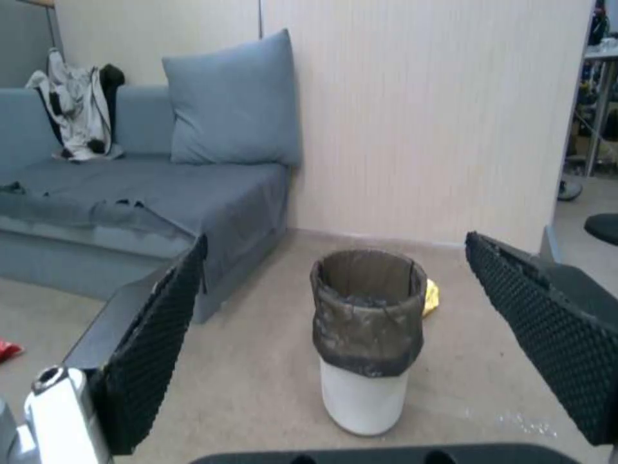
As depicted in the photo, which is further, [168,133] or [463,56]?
[168,133]

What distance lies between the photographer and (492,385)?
0.81 m

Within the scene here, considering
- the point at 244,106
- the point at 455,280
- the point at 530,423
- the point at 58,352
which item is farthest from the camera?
the point at 244,106

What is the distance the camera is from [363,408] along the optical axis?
684 millimetres

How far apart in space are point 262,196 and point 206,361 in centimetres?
55.0

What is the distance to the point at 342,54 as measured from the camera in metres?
1.44

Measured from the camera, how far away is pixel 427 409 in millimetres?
761

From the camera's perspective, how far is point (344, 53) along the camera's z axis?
4.693 ft

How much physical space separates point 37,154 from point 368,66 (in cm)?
167.8

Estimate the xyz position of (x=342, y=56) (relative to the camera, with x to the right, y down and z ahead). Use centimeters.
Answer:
(15.6, -61.1, 143.7)

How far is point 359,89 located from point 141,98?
1.10 m

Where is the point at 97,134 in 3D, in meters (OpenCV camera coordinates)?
(-1.093, -0.399, 1.642)

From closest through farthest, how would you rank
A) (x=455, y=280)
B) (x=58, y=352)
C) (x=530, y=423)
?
(x=530, y=423)
(x=58, y=352)
(x=455, y=280)

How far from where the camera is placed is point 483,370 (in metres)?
0.86

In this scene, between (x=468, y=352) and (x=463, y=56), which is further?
(x=463, y=56)

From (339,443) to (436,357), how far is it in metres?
0.37

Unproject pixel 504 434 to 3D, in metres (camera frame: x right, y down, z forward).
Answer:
(0.437, 0.328, 0.701)

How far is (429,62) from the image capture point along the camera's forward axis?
134.4 centimetres

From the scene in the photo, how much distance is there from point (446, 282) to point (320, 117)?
799mm

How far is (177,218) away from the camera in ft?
2.91

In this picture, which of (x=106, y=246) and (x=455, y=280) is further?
(x=455, y=280)

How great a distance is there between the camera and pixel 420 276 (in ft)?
2.28

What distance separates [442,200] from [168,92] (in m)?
1.40
